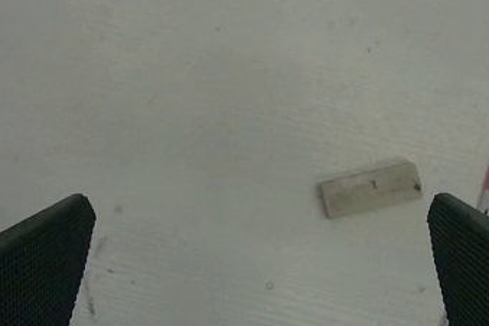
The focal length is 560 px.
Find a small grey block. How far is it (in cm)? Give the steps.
Pixel: (385, 186)
Edge pixels: (324, 203), (418, 177)
Size in the image = √((418 - 324)² + (203 - 177)²) = 98 px
Physical size ≈ 5.4 cm
Distance from the camera = focal length · physical size / size in the image = 560 · 5.4 / 98 = 30.9 cm
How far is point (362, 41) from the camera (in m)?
0.319
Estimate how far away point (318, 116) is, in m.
0.316
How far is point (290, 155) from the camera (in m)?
0.313
